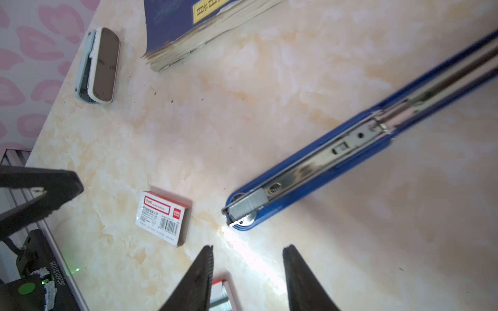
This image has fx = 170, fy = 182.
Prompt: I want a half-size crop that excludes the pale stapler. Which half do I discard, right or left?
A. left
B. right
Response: A

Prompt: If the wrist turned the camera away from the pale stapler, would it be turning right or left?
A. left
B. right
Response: B

